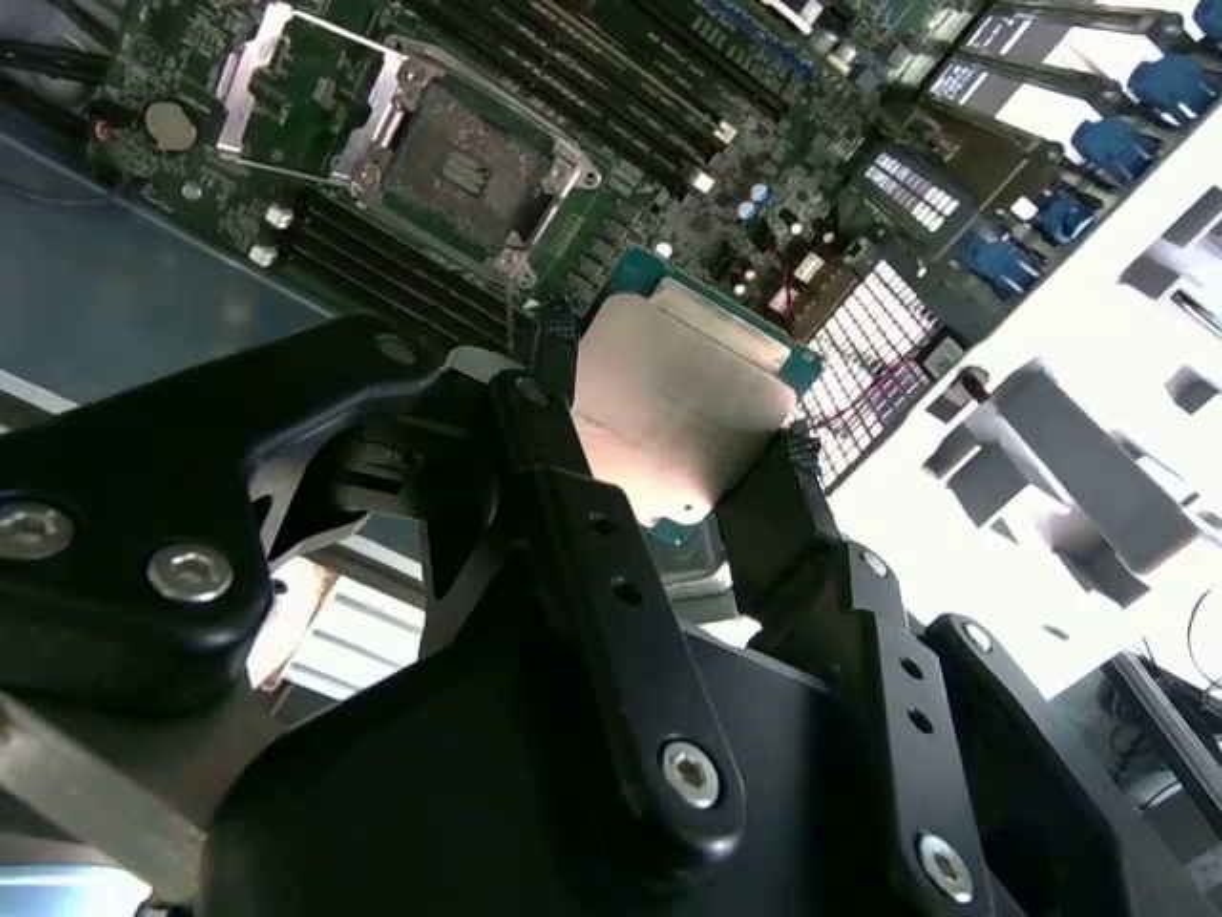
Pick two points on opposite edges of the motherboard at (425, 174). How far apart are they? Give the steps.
True span: about 31.9 cm
Opposite edges: (125, 174), (844, 174)
Span in the image = 844 - 125 = 719 px
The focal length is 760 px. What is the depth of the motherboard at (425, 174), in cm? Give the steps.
Depth = focal length * true span / span in the image = 760 * 31.9 / 719 = 33.7 cm
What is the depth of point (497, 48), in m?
0.31
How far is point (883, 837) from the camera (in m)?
0.07
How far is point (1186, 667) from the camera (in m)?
1.60
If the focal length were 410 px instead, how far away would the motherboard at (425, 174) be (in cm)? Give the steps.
Depth = focal length * true span / span in the image = 410 * 31.9 / 719 = 18.2 cm
